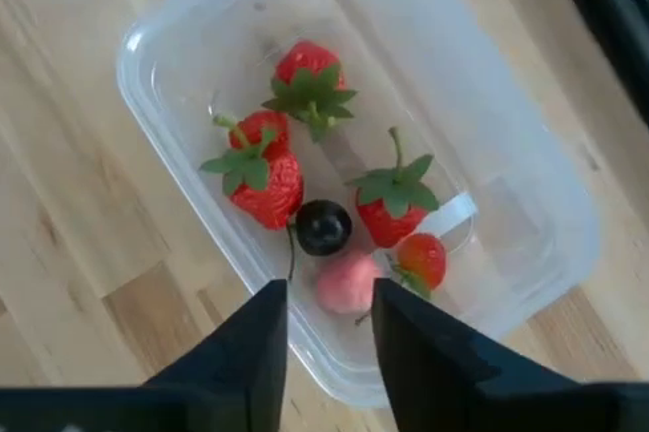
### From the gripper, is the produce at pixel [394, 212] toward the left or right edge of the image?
right

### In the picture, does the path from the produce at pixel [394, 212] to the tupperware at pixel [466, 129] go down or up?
up

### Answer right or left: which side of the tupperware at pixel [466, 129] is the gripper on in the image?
left

